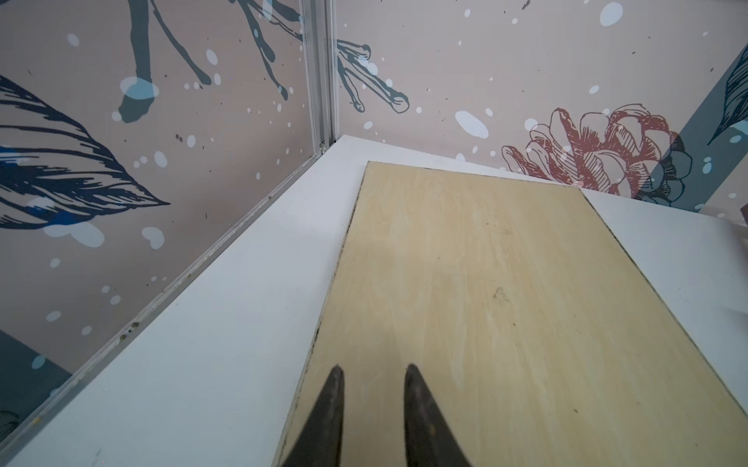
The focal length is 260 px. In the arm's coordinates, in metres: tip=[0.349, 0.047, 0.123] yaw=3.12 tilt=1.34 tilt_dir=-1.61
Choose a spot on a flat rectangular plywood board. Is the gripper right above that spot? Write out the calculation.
Flat rectangular plywood board: at (505, 303)
Spot straight below the gripper: (361, 450)
Offset right in the image: about 0.123 m
Offset up in the image: about 0.095 m
Image right, in the arm's axes = (cos(yaw), sin(yaw)) = (cos(3.12), sin(3.12)) = (-1.000, 0.022)
Image up, in the arm's axes = (-sin(yaw), cos(yaw)) = (-0.022, -1.000)
Move = offset right * image right + offset up * image up = 0.123 * (-1.000, 0.022) + 0.095 * (-0.022, -1.000) = (-0.125, -0.092) m
New position = tip + move = (0.349, 0.047) + (-0.125, -0.092) = (0.224, -0.045) m
Length of the move = sqrt((-0.125)^2 + (-0.092)^2) = 0.155 m
Lined up (within 0.02 m)? 0.155 >= 0.02, so no
